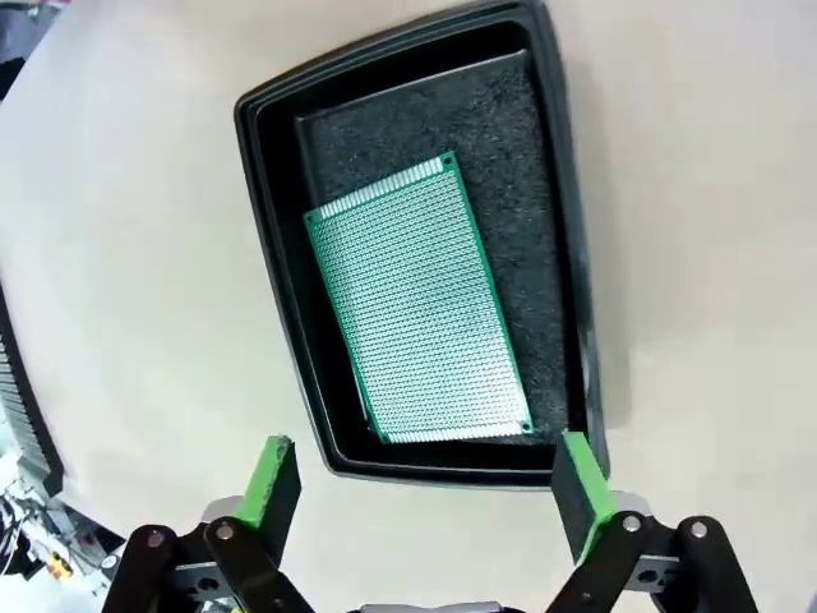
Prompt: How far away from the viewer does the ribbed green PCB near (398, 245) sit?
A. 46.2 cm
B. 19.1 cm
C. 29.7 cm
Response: B.

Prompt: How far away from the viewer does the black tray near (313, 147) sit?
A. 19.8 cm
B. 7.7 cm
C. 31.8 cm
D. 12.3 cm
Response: A.

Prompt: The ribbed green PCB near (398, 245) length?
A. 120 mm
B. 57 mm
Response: A.

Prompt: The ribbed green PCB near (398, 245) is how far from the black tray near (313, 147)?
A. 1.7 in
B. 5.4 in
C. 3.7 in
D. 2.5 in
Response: D.

